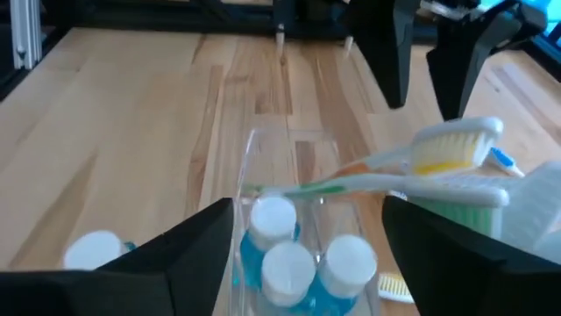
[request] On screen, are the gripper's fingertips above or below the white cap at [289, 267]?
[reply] In the image, the gripper's fingertips are above the white cap at [289, 267].
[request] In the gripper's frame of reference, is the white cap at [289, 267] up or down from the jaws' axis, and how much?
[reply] 2.9 cm down relative to the gripper axis.
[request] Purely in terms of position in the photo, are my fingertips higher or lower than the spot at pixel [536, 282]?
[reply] In the photo, the fingertips appear higher than the spot at pixel [536, 282].
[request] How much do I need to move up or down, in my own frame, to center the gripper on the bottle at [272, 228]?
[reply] 1.9 cm down.
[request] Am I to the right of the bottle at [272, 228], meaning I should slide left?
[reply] Yes.
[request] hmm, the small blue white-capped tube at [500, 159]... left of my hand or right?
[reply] The small blue white-capped tube at [500, 159]? right.
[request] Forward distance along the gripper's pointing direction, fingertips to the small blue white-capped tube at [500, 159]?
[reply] Approx. 18.0 cm.
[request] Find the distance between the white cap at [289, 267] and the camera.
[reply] 11.8 cm from the camera.
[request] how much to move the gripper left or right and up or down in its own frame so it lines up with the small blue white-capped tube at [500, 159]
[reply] Move the gripper 21.3 cm right and 4.9 cm down.
